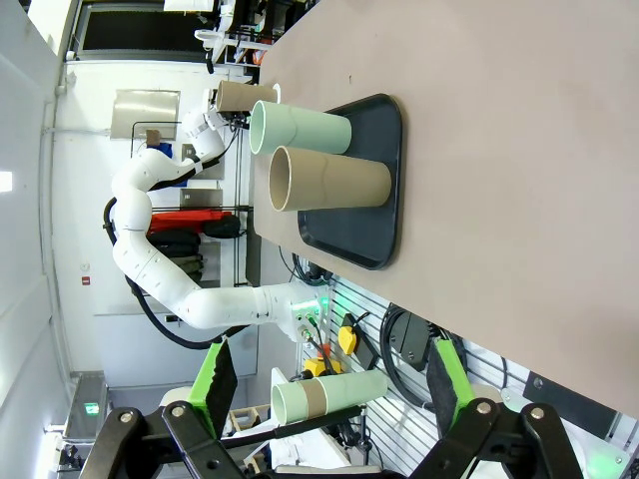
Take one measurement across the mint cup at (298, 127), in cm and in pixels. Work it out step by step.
Actual span: about 17.2 cm
Edge pixels: (250, 127), (350, 127)
Span in pixels = 350 - 250 = 100 px
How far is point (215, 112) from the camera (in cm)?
102.8
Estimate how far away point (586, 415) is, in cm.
33.8
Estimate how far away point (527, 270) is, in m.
0.313
